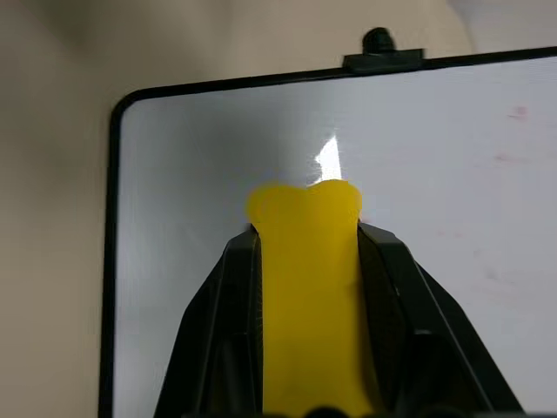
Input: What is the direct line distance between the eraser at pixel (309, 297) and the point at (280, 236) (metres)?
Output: 0.017 metres
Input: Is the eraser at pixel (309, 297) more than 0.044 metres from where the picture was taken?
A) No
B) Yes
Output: B
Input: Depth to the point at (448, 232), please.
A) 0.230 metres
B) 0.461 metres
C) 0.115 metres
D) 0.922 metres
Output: C
